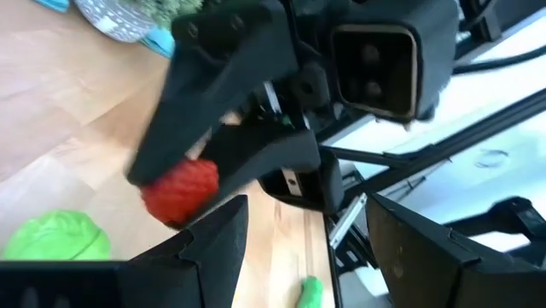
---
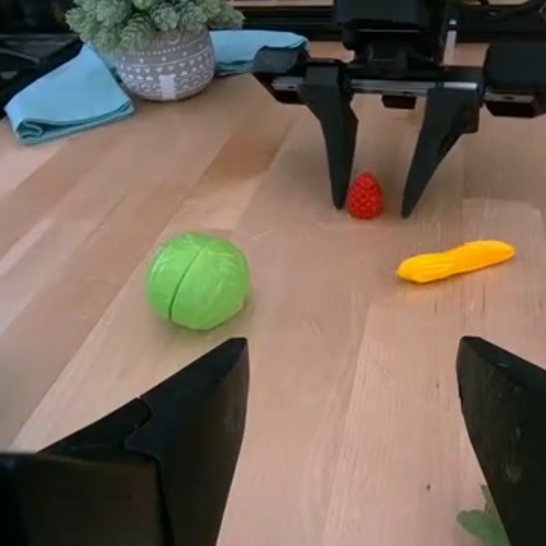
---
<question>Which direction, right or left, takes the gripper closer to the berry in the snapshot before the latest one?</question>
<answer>left</answer>
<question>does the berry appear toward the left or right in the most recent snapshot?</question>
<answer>right</answer>
